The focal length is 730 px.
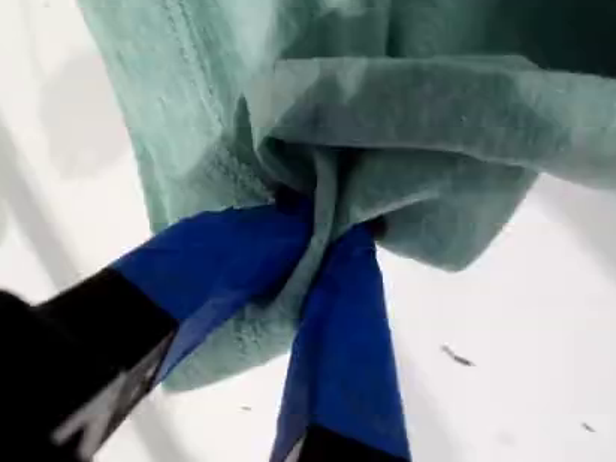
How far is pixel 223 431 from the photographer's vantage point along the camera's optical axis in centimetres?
34.8

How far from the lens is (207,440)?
1.187 feet

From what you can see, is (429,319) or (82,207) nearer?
(429,319)

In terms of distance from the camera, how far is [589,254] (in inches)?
7.51

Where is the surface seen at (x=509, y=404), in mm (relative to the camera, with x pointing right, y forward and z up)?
(63, 229, -55)

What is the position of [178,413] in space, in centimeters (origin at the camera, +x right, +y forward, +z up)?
(-6.5, 36.5, -9.2)

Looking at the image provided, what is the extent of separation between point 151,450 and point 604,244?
0.950ft

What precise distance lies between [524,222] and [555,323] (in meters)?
0.033

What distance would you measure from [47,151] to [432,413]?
0.204 metres

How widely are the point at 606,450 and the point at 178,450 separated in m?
0.235

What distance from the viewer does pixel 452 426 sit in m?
0.247

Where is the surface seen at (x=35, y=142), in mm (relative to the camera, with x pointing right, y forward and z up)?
(-122, 333, 39)

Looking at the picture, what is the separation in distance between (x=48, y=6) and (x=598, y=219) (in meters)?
0.214

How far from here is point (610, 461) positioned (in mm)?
214

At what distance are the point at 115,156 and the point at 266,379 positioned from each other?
112 mm

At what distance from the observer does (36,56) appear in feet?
0.993

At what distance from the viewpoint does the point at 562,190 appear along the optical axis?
0.185 meters

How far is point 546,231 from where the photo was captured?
194mm

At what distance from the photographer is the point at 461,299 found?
22.1 cm
